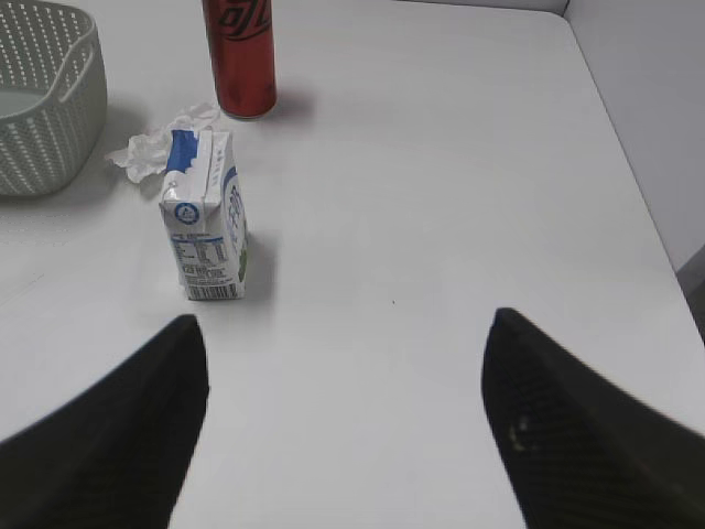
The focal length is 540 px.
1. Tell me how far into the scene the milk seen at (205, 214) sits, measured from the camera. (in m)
about 0.31 m
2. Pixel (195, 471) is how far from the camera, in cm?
about 31 cm
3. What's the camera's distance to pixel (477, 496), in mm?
about 313 mm
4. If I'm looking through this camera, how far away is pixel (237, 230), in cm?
about 36 cm
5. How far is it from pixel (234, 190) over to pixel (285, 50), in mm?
about 277 mm
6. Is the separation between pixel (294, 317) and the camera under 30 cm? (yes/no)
no
